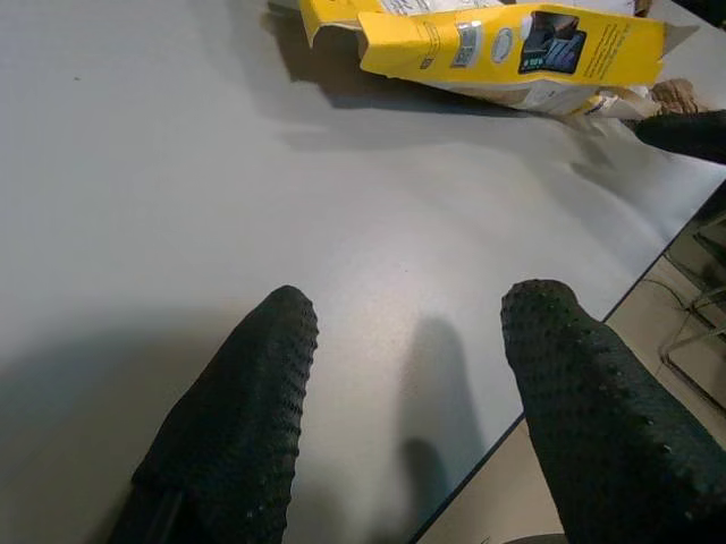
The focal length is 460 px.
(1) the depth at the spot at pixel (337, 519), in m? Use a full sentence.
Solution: The camera is separated from the spot at pixel (337, 519) by 0.094 meters.
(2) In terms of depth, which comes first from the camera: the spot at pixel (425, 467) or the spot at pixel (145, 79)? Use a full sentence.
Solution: The nearer to the camera, of the spot at pixel (425, 467) and the spot at pixel (145, 79), is the spot at pixel (425, 467).
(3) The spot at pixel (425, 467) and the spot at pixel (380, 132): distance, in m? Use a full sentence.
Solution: The spot at pixel (425, 467) and the spot at pixel (380, 132) sit about 0.121 meters from each other.
